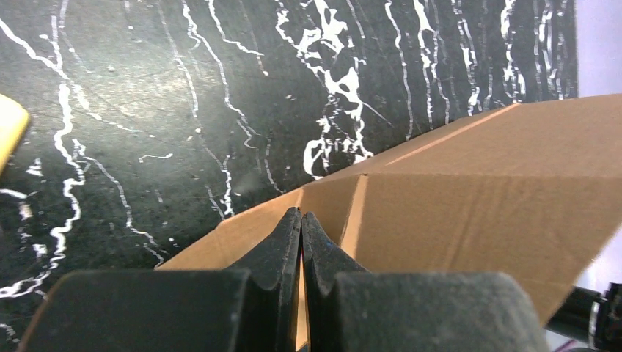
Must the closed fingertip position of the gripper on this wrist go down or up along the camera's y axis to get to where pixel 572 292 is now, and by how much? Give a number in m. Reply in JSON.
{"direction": "down", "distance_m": 0.118}

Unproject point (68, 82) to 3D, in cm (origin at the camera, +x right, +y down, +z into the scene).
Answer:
(-8.8, -3.6, 11.7)

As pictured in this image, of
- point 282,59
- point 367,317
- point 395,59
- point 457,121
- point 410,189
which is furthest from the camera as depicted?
point 457,121

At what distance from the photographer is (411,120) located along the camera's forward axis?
24.2 cm

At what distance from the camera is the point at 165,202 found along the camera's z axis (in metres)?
0.140

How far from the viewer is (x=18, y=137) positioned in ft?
0.342

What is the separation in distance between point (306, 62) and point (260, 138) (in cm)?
5.3

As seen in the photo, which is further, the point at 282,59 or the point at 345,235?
the point at 282,59

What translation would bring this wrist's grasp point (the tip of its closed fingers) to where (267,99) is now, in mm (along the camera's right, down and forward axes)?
(-18, -60, 18)

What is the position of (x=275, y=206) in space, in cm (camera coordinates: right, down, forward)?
(-1.6, 1.5, 16.9)

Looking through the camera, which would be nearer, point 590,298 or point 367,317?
point 367,317

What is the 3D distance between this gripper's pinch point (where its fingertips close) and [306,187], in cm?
3.2

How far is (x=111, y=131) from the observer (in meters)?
0.126

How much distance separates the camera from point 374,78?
215mm

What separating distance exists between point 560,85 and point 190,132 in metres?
0.525

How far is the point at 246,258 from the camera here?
0.289ft

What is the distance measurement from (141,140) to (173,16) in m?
0.056

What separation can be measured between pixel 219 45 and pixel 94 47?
0.169 ft

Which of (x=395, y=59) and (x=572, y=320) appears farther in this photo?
(x=572, y=320)

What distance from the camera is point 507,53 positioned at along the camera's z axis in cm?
33.6

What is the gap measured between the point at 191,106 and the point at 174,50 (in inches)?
0.98

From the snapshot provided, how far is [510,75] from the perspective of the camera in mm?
342

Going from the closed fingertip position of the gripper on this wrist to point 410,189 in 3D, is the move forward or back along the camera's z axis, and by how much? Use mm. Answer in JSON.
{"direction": "back", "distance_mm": 32}

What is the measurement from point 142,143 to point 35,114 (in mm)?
36

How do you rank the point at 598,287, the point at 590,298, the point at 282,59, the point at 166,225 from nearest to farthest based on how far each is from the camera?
the point at 166,225
the point at 282,59
the point at 590,298
the point at 598,287

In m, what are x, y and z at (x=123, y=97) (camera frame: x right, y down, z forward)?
(-0.074, -0.033, 0.128)

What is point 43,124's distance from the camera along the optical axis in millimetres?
113
